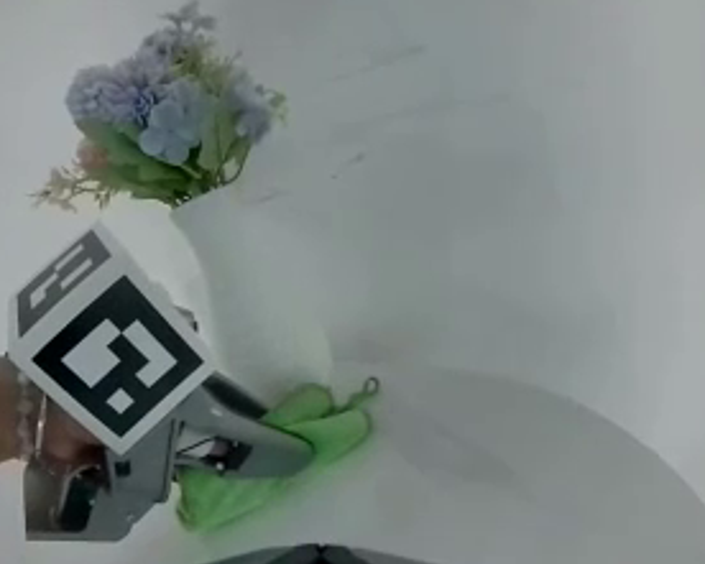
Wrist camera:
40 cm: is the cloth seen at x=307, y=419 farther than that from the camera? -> No
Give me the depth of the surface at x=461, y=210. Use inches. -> 16.5 in
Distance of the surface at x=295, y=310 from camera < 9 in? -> No
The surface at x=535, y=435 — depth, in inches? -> 8.8 in
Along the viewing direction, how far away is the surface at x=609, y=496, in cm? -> 16.5 cm
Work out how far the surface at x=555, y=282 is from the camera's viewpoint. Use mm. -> 432 mm
